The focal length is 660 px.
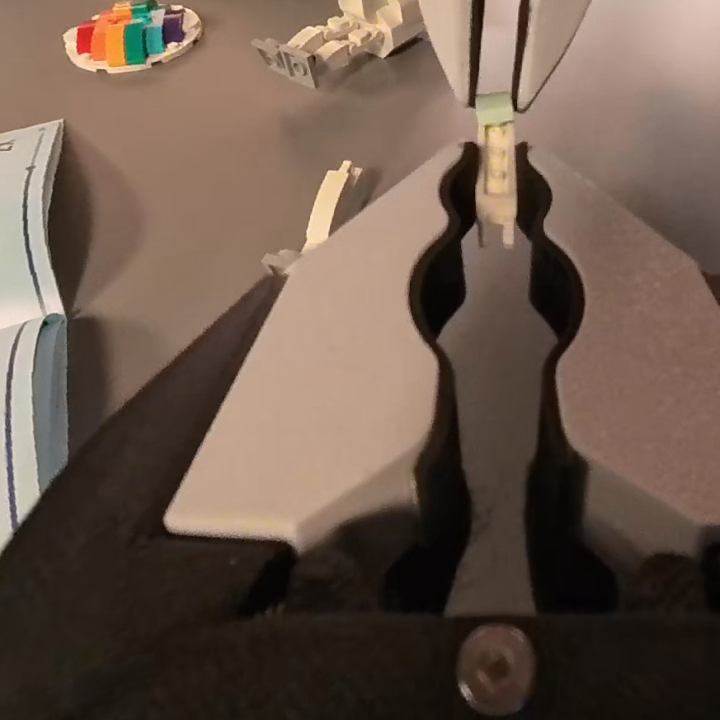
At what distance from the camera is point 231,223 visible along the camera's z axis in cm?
25.8

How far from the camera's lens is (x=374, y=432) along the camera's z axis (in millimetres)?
77

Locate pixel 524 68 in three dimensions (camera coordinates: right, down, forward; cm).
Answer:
(3.5, -6.3, 13.1)

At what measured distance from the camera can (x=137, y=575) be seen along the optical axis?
7.1 centimetres

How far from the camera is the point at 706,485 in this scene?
6.6 cm

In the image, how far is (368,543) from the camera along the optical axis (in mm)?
74

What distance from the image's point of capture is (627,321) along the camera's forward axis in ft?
0.272

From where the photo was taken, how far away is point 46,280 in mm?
242

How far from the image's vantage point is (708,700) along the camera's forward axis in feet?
0.166

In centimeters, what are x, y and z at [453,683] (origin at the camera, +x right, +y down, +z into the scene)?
(0.8, 2.3, 5.5)

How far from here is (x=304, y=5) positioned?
0.351 m

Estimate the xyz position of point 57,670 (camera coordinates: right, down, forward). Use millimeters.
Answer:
(-23, 23, 66)
